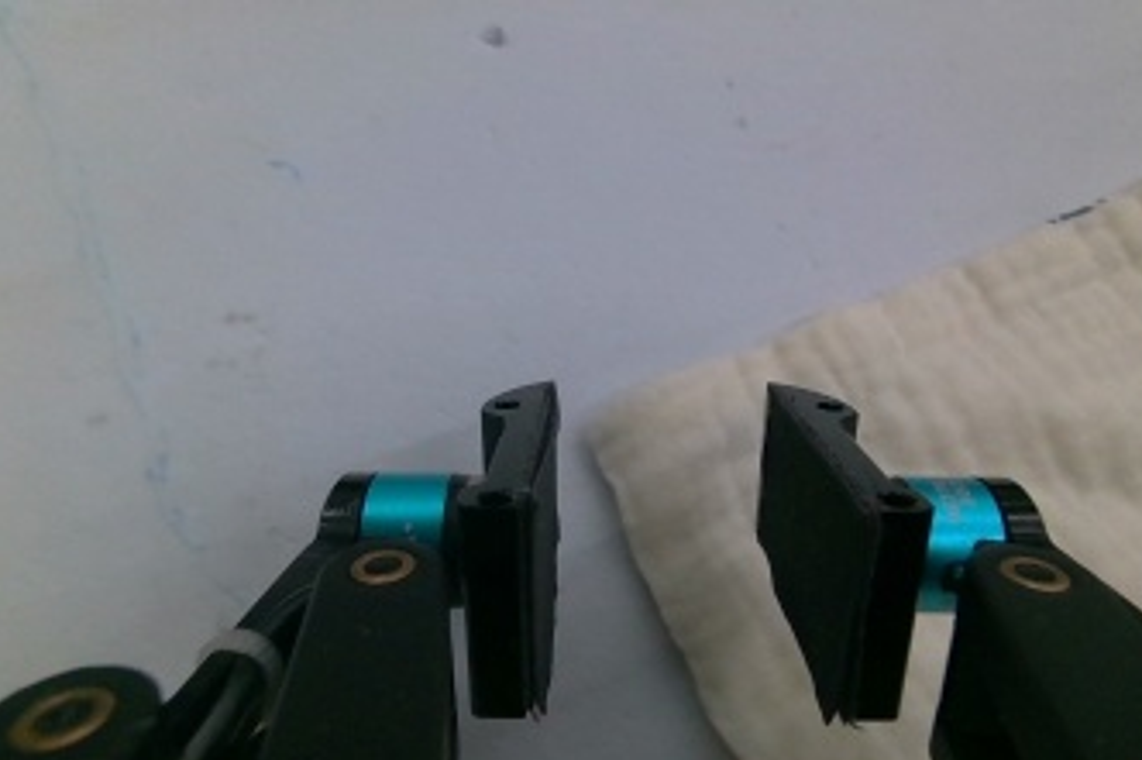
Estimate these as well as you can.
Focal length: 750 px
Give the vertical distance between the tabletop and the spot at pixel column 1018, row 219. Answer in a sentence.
It's 0.0 centimeters up.
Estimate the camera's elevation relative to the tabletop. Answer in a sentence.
The camera is at 11.3 centimeters.
